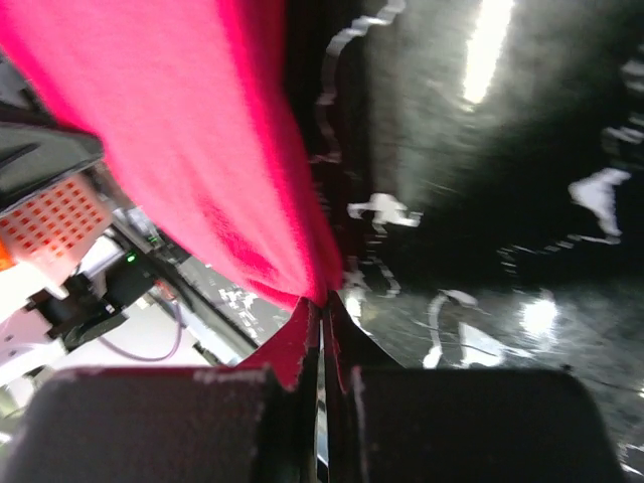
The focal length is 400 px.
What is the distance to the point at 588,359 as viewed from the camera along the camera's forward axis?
8.4 centimetres

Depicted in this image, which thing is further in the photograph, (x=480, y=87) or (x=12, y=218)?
(x=12, y=218)

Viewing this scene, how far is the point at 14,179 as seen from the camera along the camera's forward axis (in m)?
0.231

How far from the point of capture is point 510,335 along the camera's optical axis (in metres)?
0.098

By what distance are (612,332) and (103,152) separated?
263 millimetres

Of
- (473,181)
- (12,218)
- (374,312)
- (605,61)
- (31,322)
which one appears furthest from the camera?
(31,322)

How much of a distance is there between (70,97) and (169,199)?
80mm

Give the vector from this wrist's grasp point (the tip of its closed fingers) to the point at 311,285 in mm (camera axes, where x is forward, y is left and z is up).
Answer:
(-22, 3, 7)

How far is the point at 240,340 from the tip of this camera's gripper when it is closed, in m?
0.333

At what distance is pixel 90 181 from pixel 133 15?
391 millimetres

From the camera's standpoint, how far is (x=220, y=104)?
0.099 metres

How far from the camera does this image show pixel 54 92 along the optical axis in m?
0.211

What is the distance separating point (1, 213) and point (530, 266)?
11.05 inches

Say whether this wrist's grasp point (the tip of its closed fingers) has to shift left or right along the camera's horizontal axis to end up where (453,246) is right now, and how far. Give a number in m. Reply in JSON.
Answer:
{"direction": "right", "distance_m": 0.031}

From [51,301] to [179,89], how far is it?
486mm

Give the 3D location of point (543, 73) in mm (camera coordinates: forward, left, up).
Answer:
(54, -30, 24)

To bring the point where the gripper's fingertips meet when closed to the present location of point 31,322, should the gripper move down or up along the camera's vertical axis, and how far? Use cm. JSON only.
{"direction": "down", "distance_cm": 7.1}

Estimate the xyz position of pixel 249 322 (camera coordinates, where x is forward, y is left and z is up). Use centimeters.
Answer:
(34.7, 6.8, -6.8)

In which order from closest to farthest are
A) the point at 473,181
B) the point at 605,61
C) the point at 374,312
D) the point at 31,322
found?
1. the point at 605,61
2. the point at 473,181
3. the point at 374,312
4. the point at 31,322

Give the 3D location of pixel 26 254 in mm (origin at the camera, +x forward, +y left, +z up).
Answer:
(392, 302, -8)

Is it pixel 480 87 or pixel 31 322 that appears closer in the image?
pixel 480 87

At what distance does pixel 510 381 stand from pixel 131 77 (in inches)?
5.67

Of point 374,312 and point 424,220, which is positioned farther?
point 374,312

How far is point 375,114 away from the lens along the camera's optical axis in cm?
8.0

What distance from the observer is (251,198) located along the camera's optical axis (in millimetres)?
122

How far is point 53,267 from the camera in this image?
42.4 centimetres

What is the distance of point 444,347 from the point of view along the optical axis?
0.414 feet
